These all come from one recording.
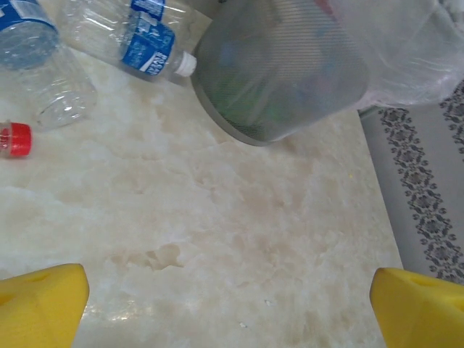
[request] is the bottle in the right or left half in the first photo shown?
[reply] Left
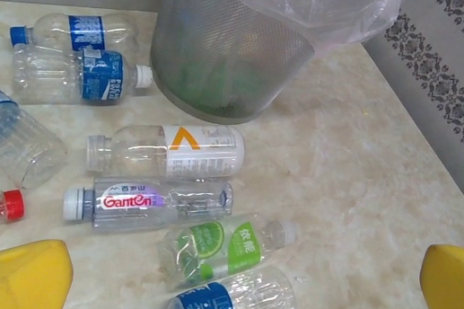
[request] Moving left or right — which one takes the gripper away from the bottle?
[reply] Right
